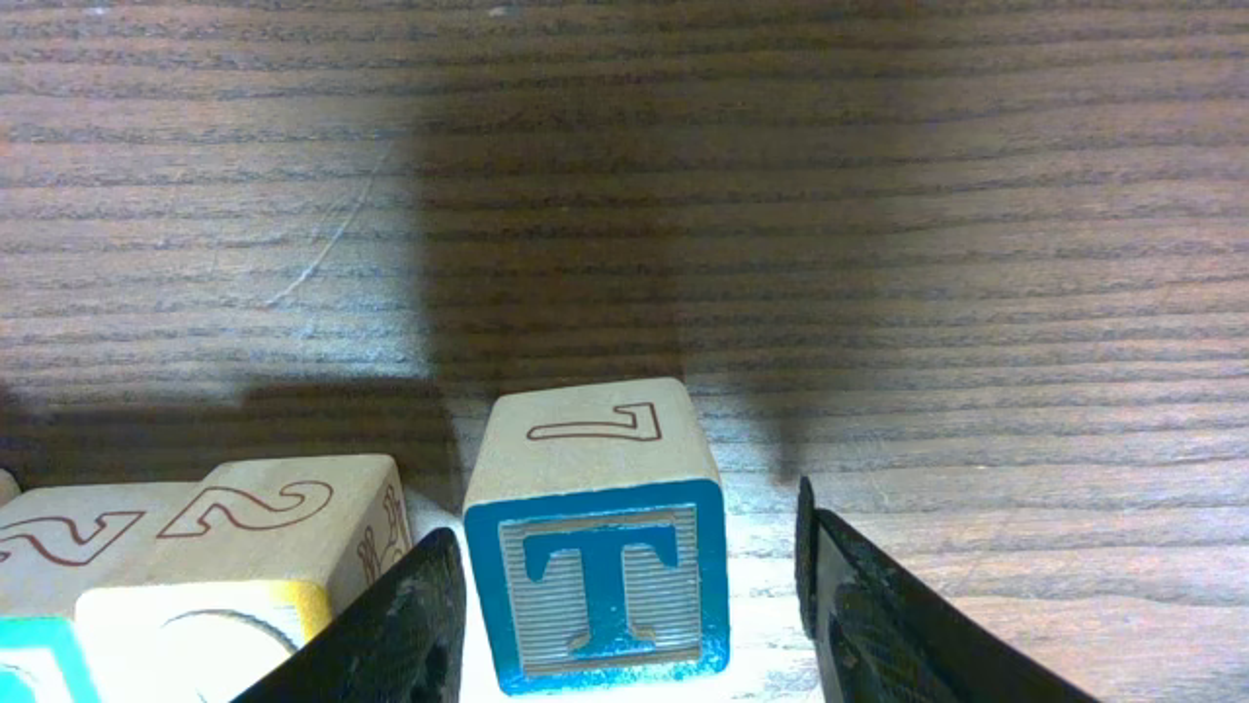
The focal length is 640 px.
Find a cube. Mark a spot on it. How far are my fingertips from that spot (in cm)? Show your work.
Where the fingertips would meet: pixel (617, 581), depth ≈ 9.5 cm
Cube: pixel (596, 498), depth ≈ 7.6 cm
Ahead = object depth - fingertip depth = 7.6 - 9.5 = -1.9 cm
Right of the fingertips ≈ -0.2 cm
Down from the fingertips ≈ -1.7 cm
Distance = sqrt(ahead^2 + right^2 + down^2) = sqrt((-1.9)^2 + (-0.2)^2 + (-1.7)^2) = 2.6 cm
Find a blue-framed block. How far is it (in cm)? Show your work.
Position in the image: (600, 565)
Opposite edges: (482, 599), (724, 575)
Apparent size = sqrt((724 - 482)^2 + (599 - 575)^2) = 243 px
True size ≈ 3.1 cm
Depth = focal length * true size / apparent size = 640 * 3.1 / 243 = 8.2 cm
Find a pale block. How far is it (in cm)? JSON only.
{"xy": [283, 536], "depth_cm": 8.3}
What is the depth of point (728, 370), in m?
0.100
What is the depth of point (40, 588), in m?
0.081
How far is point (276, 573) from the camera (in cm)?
7.7
